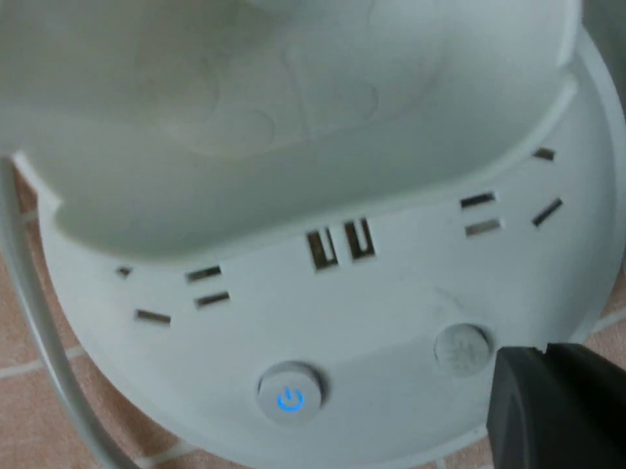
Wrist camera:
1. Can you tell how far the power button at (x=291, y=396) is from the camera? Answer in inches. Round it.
5 in.
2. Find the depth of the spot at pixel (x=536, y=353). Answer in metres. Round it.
0.11 m.
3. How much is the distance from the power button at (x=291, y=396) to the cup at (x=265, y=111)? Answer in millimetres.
64 mm.
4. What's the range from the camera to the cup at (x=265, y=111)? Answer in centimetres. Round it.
12 cm.
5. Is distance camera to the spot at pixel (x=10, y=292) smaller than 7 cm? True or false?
False.
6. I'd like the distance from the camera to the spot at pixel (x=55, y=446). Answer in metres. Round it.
0.17 m.
